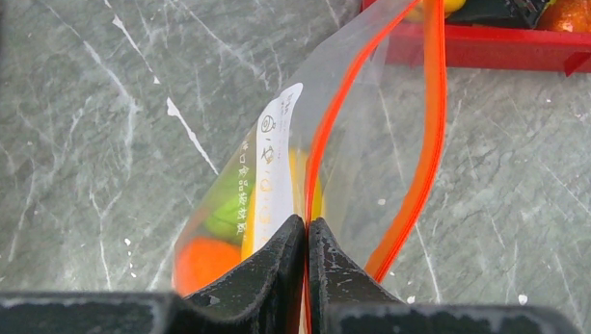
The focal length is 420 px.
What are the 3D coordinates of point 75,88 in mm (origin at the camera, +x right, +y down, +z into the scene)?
(-221, -80, 434)

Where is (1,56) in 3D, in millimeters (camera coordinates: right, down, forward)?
(-300, -113, 444)

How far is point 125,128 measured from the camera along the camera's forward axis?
42.1cm

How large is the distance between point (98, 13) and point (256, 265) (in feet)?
1.499

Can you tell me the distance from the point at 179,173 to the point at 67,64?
0.554 ft

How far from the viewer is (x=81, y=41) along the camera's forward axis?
45.0cm

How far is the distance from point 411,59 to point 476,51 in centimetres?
6.5

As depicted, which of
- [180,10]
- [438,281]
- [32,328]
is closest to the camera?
[32,328]

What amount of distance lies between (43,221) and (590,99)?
1.874 ft

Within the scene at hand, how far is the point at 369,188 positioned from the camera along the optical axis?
40.4cm

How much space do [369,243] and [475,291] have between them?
4.26 inches

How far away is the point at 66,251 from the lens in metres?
0.384

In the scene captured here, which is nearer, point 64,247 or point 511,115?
point 64,247

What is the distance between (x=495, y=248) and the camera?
1.268 feet

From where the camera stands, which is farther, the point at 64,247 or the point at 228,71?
the point at 228,71

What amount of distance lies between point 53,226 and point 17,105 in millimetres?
132

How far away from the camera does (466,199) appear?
0.401m

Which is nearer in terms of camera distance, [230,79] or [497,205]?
[497,205]

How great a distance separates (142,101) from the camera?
430 millimetres

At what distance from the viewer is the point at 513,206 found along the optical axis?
1.310 feet

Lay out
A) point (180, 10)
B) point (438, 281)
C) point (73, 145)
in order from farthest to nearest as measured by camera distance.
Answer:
1. point (180, 10)
2. point (73, 145)
3. point (438, 281)

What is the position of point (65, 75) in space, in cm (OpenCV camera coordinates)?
(-23.3, -9.3, 43.8)

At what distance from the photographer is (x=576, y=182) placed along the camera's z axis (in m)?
0.407
